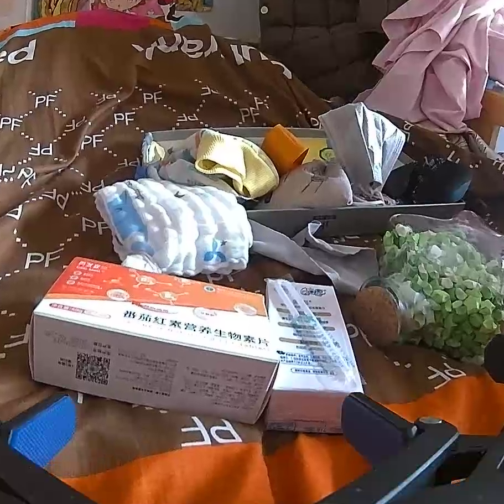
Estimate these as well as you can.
[request] Look at the orange-white box at column 154, row 344. Is the grey face mask closer to the camera than that, or farther?
a. farther
b. closer
[reply] a.
[request] which way does the smaller white box at column 315, row 353 need to move to get to the yellow cloth at column 237, row 167? left or right?
a. left
b. right
[reply] a.
[request] hey, quick one: if someone slid the grey tray at column 348, row 218 over to the smaller white box at column 315, row 353, would it be getting closer to the camera or farther from it?
a. farther
b. closer
[reply] b.
[request] Camera directions only: what left/right, up/down and forward/back move takes the grey tray at column 348, row 218 to the grey-white cloth at column 309, row 248?
a. left 5.2 cm / down 3.6 cm / back 4.2 cm
b. right 5.2 cm / up 3.6 cm / back 4.2 cm
c. left 5.2 cm / up 3.6 cm / back 4.2 cm
d. right 5.2 cm / down 3.6 cm / back 4.2 cm
[reply] a.
[request] Taking the white-and-blue towel at column 176, row 228 as the fixed target, in which direction, right or left, must the pale sock travel within the frame?
a. right
b. left
[reply] b.
[request] The grey-white cloth at column 309, row 248 needs to end up where the pink garment at column 464, row 37 is; how far left/right, up/down and forward/back should it go by the camera's axes?
a. right 35.0 cm / down 40.2 cm / forward 15.4 cm
b. right 35.0 cm / up 40.2 cm / forward 15.4 cm
c. left 35.0 cm / up 40.2 cm / forward 15.4 cm
d. left 35.0 cm / down 40.2 cm / forward 15.4 cm
[reply] b.
[request] Which way must the black cloth at column 428, row 181 move to reach the pale sock, left or right?
a. left
b. right
[reply] a.
